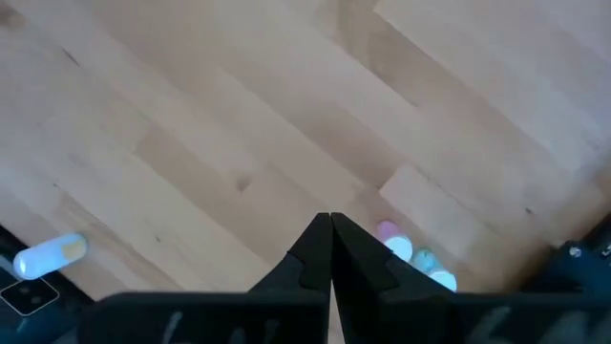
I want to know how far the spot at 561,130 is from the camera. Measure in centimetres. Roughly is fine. 31
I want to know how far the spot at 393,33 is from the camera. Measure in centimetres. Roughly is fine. 32
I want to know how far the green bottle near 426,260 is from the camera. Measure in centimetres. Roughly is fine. 33
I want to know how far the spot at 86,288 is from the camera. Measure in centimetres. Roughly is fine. 41
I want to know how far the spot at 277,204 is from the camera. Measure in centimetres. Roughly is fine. 36
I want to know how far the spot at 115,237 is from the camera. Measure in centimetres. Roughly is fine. 39
